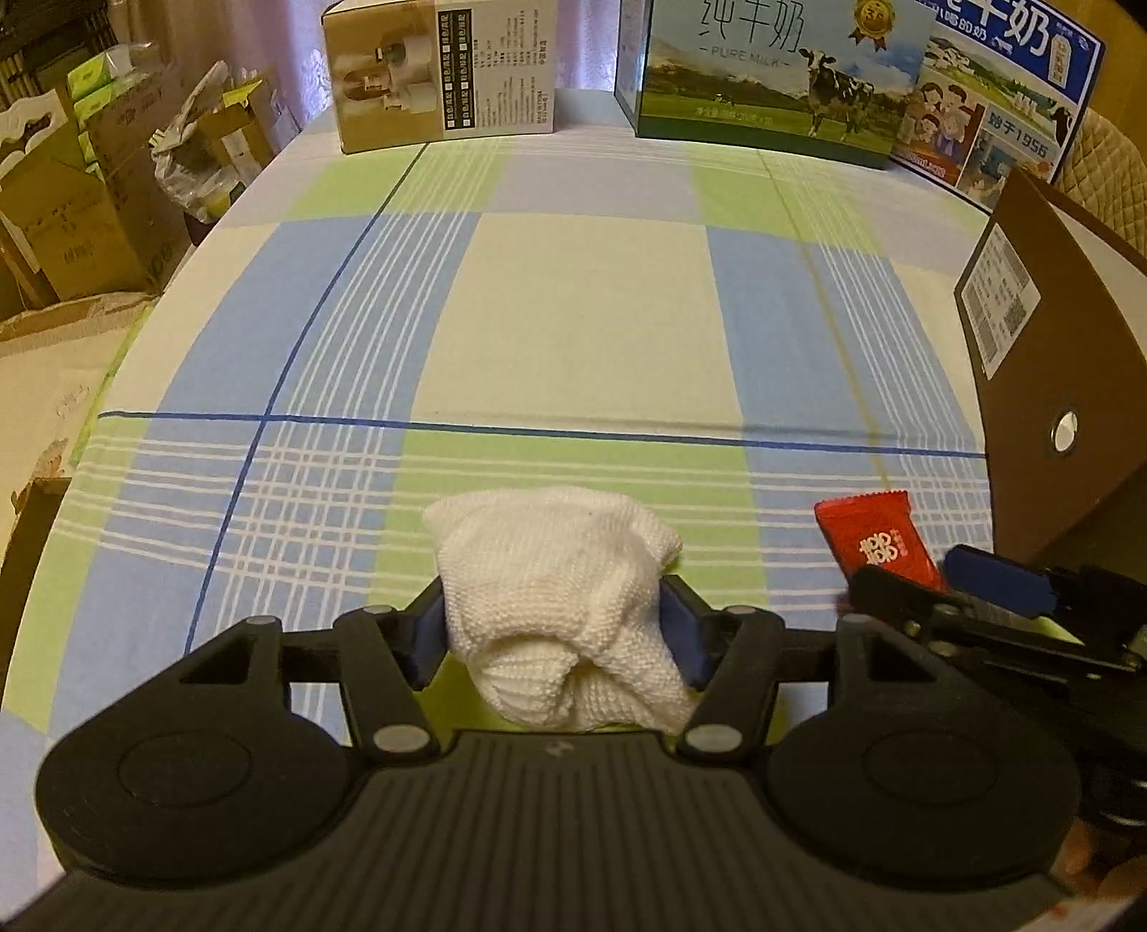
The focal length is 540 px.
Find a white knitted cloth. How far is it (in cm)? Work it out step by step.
Location: (551, 577)
Opposite edges: (447, 622), (657, 606)
Span in the image = sqrt((657 - 447)^2 + (622 - 606)^2) = 211 px
Physical span ≈ 5.4 cm
Depth = focal length * physical span / span in the image = 540 * 5.4 / 211 = 13.8 cm
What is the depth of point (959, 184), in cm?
40.6
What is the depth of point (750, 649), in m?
0.085
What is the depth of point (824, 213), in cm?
34.5
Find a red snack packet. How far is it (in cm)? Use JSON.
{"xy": [866, 529], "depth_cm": 18.2}
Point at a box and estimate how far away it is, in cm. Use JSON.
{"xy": [416, 69], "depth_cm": 32.4}
